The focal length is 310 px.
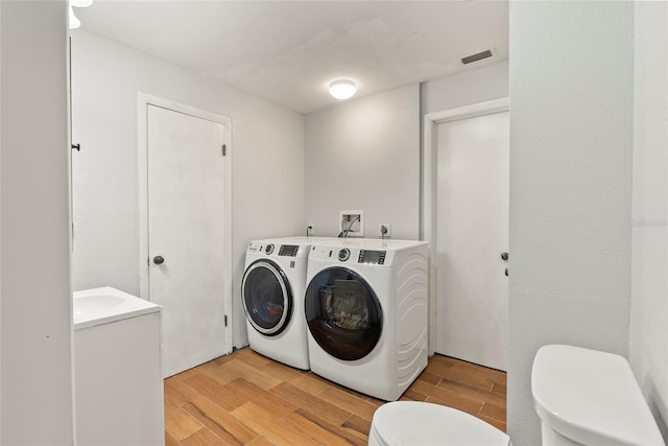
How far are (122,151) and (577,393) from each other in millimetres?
2481

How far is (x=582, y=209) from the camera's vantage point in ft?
2.97

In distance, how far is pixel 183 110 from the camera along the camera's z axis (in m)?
2.35

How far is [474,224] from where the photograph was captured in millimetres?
2496

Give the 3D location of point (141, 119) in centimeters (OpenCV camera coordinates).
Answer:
(-130, -70, 212)

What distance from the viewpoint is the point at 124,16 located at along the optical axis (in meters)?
1.76

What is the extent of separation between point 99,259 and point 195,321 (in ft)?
2.69

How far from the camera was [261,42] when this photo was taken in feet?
6.61

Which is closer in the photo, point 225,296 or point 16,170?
point 16,170

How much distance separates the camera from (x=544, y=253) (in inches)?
37.9

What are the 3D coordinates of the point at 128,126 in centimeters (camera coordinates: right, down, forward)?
(-135, -63, 207)

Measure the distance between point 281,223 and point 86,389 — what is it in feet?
6.71

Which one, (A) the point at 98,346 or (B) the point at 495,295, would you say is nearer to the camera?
(A) the point at 98,346

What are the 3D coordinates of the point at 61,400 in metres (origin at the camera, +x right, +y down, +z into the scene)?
(-0.34, 0.22, 0.40)

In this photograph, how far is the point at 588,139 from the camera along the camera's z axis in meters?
0.90

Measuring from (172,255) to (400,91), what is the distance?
2.26 metres

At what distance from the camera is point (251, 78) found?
2.55m

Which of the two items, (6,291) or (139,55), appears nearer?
(6,291)

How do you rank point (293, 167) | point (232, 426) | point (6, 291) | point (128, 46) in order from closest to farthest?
point (6, 291), point (232, 426), point (128, 46), point (293, 167)

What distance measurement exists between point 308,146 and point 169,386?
8.02ft

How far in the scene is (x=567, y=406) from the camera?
0.62 metres

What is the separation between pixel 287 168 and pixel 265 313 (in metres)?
1.45

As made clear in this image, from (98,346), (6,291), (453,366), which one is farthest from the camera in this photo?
(453,366)
